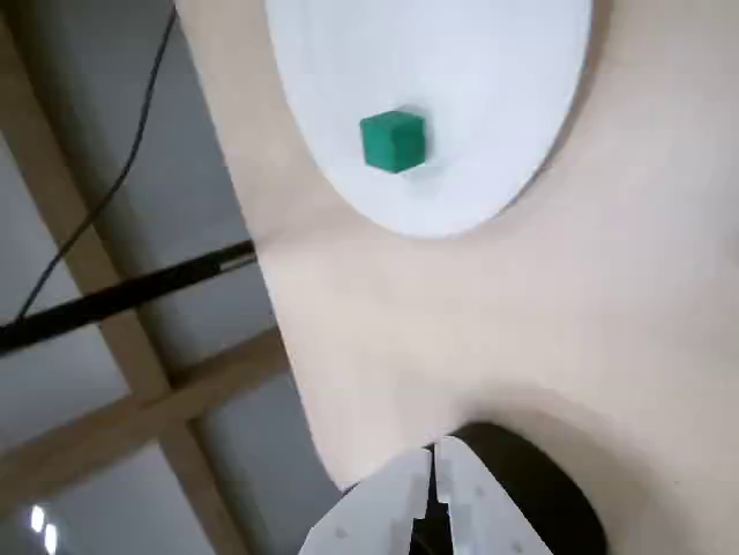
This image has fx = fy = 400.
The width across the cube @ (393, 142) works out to 2.5 centimeters.
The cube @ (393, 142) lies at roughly 15.1 centimeters from the camera.
